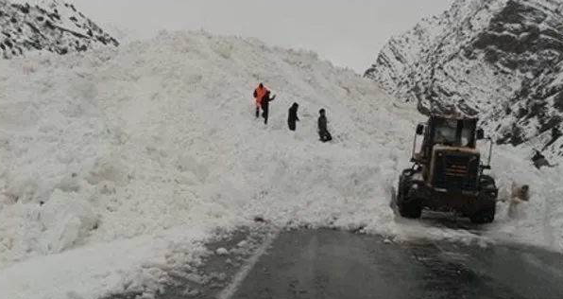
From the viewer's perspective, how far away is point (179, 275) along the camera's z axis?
8.36m

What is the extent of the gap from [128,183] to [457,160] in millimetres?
7341

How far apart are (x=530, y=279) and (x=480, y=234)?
5112 mm

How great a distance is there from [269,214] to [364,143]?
10409 millimetres

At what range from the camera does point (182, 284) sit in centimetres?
789

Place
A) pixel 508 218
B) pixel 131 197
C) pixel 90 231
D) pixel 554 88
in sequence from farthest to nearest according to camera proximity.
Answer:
pixel 554 88 → pixel 508 218 → pixel 131 197 → pixel 90 231

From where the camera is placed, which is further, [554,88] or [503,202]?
[554,88]

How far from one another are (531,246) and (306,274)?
616 centimetres

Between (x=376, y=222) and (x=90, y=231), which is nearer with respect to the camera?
(x=90, y=231)

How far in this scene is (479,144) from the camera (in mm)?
33900

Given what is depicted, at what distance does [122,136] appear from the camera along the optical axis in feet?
54.0

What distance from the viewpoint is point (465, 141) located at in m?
16.4

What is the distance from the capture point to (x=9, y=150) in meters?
14.3

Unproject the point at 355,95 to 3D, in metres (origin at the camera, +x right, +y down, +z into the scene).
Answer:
(4.01, -2.94, 37.07)

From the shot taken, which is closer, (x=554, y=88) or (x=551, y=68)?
(x=554, y=88)

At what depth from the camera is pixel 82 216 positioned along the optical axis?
1099 cm

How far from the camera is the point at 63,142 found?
14317 millimetres

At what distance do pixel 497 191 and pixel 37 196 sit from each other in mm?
9797

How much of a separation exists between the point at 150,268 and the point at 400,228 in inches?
281

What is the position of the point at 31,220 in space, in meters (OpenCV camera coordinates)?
(-3.88, 1.11, 10.67)

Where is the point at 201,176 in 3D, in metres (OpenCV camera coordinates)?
(-2.07, 0.70, 17.74)

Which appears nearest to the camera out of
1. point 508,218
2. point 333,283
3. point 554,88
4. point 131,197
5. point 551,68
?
point 333,283

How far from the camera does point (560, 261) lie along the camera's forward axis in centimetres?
1137
